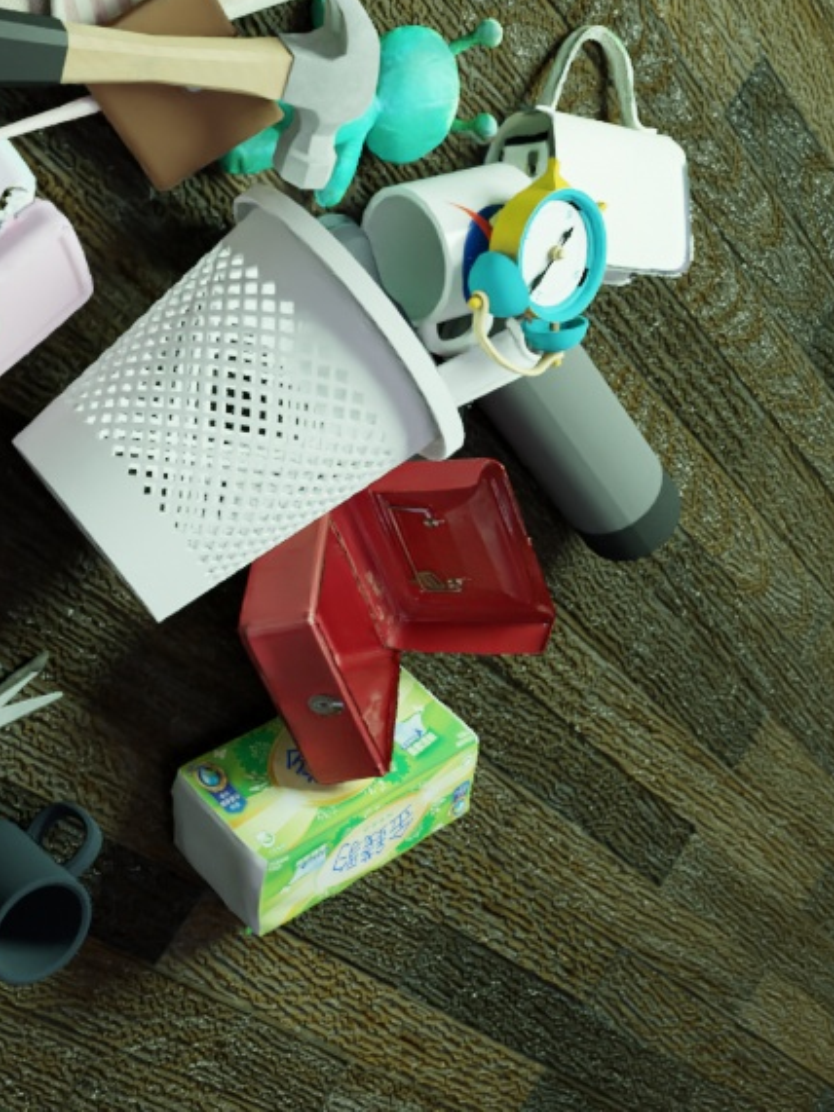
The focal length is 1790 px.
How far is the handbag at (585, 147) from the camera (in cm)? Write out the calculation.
Opposite edges: (527, 108), (686, 272)
Actual span across the view ≈ 15.9 cm
Apparent span = √((686 - 527)² + (272 - 108)²) = 228 px
Depth = focal length · actual span / apparent span = 1790 · 15.9 / 228 = 124.8 cm
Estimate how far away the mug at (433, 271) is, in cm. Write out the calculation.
Opposite edges: (445, 173), (445, 356)
Actual span across the view ≈ 11.9 cm
Apparent span = 356 - 173 = 183 px
Depth = focal length · actual span / apparent span = 1790 · 11.9 / 183 = 116.4 cm
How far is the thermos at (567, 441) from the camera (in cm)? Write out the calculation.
Opposite edges: (524, 378), (648, 555)
Actual span across the view ≈ 15.6 cm
Apparent span = √((648 - 524)² + (555 - 378)²) = 216 px
Depth = focal length · actual span / apparent span = 1790 · 15.6 / 216 = 129.3 cm
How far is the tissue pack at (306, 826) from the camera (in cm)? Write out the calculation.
Opposite edges: (194, 868), (455, 714)
Actual span across the view ≈ 21.0 cm
Apparent span = √((455 - 194)² + (868 - 714)²) = 303 px
Depth = focal length · actual span / apparent span = 1790 · 21.0 / 303 = 124.1 cm
